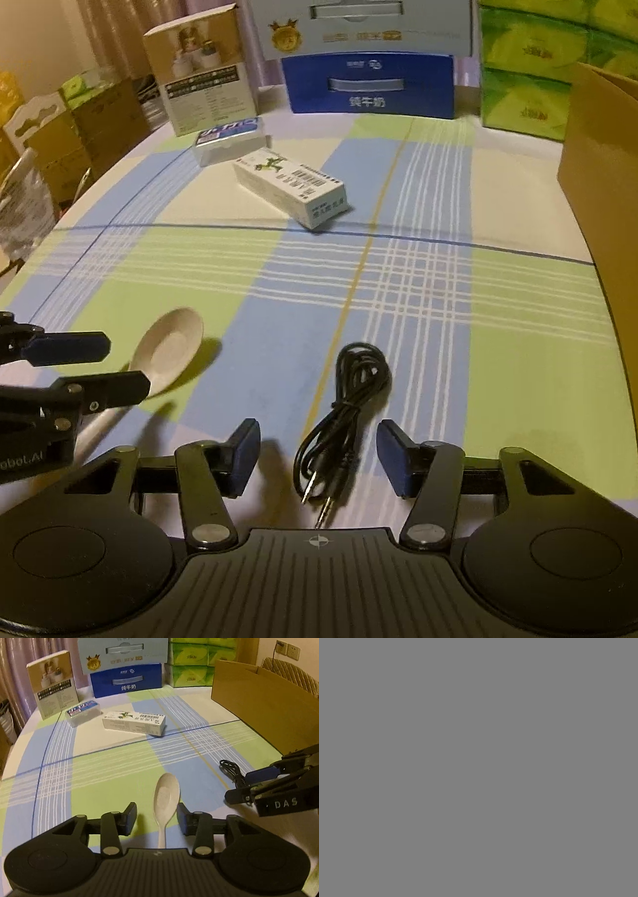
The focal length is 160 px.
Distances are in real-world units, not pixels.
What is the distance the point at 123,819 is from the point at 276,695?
34.1 centimetres

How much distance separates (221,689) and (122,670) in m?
0.300

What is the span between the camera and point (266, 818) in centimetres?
17.3

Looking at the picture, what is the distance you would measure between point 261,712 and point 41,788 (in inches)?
18.22

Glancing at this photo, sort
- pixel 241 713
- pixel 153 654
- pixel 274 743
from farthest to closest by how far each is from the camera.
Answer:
pixel 153 654 → pixel 241 713 → pixel 274 743

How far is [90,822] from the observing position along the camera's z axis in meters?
0.095

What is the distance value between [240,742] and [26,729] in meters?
0.588

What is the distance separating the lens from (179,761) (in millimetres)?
255

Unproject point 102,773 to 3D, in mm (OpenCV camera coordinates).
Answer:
(-89, 9, 237)

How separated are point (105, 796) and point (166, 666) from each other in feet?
1.618

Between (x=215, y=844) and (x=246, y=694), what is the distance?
333 mm

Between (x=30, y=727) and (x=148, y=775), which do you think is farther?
(x=30, y=727)

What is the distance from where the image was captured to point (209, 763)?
0.251m

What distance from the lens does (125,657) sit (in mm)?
384

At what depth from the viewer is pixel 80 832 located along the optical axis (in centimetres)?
7.3

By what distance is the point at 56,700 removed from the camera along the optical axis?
36.9cm

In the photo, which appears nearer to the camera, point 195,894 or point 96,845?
point 195,894

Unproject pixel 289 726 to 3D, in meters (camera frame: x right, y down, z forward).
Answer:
(0.258, -0.082, 0.223)

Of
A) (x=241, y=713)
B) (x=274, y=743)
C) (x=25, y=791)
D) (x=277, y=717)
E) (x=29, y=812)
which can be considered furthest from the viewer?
(x=241, y=713)

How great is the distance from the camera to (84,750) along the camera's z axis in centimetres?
27.6

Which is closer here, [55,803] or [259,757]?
[55,803]

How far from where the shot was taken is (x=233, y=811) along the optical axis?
7.33 inches

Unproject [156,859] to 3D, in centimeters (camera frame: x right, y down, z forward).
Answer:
(-0.1, 3.8, 5.6)
